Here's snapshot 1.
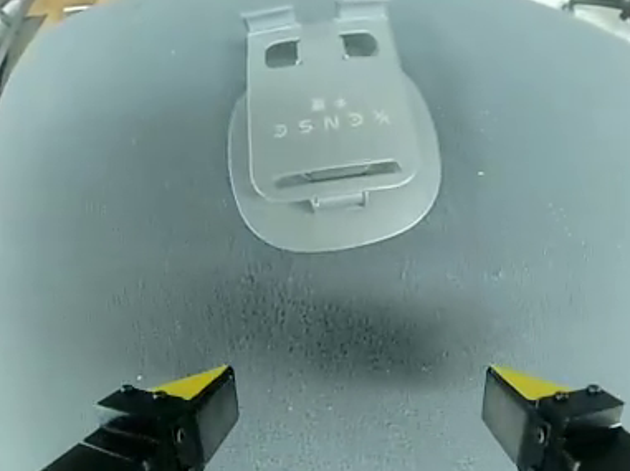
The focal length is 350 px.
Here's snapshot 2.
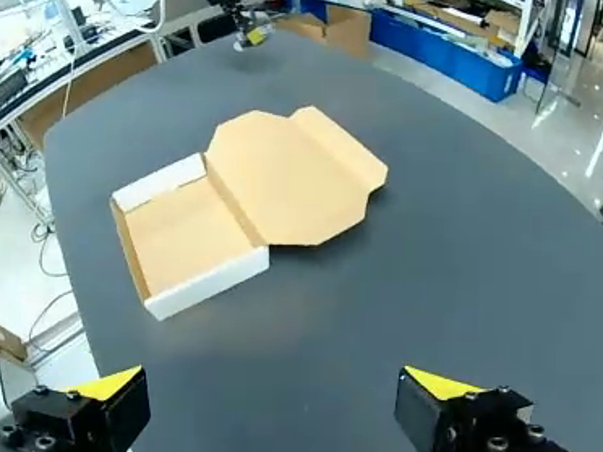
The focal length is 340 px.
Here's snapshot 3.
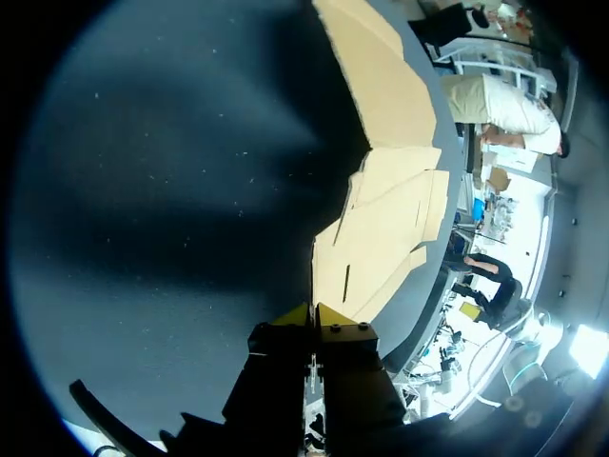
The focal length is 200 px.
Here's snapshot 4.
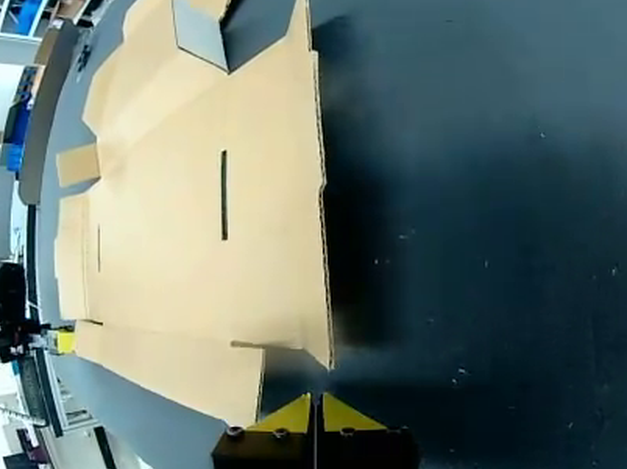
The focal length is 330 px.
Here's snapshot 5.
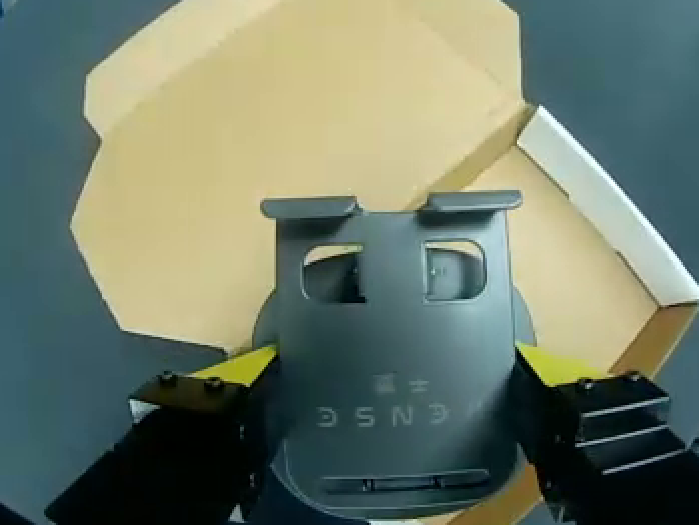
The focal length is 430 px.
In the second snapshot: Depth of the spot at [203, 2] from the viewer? 165.7 cm
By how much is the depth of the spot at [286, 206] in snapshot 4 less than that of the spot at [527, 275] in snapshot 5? 9.1 cm
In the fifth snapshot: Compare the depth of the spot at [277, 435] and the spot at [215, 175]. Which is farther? the spot at [215, 175]
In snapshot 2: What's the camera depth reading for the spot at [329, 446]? 26.0 cm
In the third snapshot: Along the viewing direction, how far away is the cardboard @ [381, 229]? 20.2 cm
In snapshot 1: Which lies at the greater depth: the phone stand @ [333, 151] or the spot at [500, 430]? the phone stand @ [333, 151]
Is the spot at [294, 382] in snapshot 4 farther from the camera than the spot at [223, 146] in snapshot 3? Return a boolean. true
